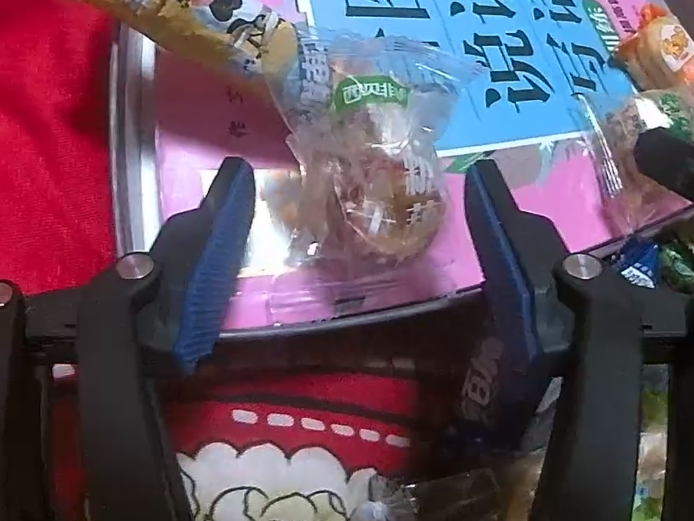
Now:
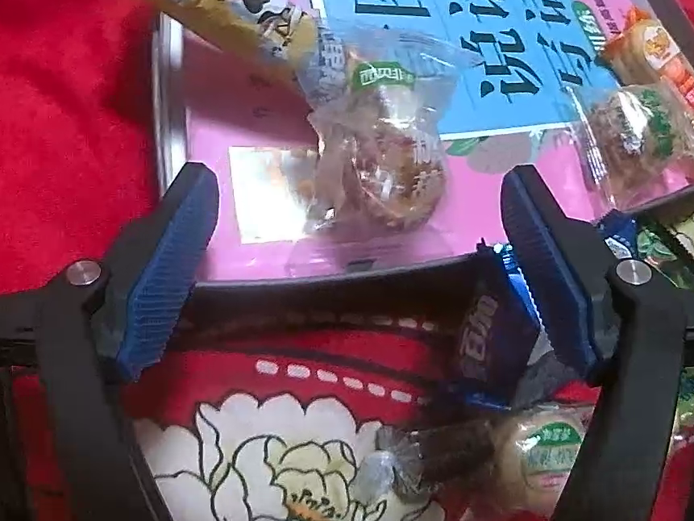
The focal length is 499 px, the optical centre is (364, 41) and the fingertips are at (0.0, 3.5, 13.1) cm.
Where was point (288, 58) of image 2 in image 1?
[262, 72]
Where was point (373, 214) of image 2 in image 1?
[360, 251]
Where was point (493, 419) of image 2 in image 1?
[498, 466]
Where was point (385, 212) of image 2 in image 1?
[374, 249]
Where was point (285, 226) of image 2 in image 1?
[266, 258]
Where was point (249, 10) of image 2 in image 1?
[217, 17]
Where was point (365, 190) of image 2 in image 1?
[351, 224]
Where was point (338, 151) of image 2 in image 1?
[321, 177]
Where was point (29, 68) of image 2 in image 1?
out of view
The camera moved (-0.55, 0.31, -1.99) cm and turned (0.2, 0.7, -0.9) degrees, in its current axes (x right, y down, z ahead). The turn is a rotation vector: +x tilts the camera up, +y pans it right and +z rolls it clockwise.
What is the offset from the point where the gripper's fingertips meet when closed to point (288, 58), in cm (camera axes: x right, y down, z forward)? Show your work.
Match in image 1: (262, 72)
Lens distortion: small
With the camera's turn undone = (262, 72) rotated by (-0.2, -0.7, 0.9) degrees = (255, 72)
Disparity in x = 255 − 288 = -33 px
Pixels from centre = 255 − 364 = -109 px
Depth = (focal length × move right − pixels from centre × move ahead) / disparity = (499 × (-0.55) − (-109) × (-1.99)) / (-33) = (-274.45 − 216.91) / (-33) = -491.36 / (-33) = 14.9 cm
Right of the camera = (x − centre x) × depth / focal length = (288 − 364) × 14.9 / 499 = -2.3 cm
Down from the camera = (y − centre y) × depth / focal length = (58 − 41) × 14.9 / 499 = 0.5 cm
From the fingertips = (right, down, depth) − fingertips = (-2.3, 0.5, 14.9) − (0.0, 3.5, 13.1) = (-2.3, -3.0, 1.8) cm
Would closing now pinch that exact spot? no
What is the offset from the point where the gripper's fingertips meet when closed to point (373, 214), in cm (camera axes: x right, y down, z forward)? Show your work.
Match in image 1: (360, 251)
Lens distortion: too large to triangulate
Depth ≈ 13.4 cm
Right of the camera ≈ 0.2 cm
Down from the camera ≈ 4.9 cm
From the fingertips = (right, down, depth) − fingertips = (0.2, 4.9, 13.4) − (0.0, 3.5, 13.1) = (0.2, 1.4, 0.3) cm
Would closing now pinch that exact spot? maybe
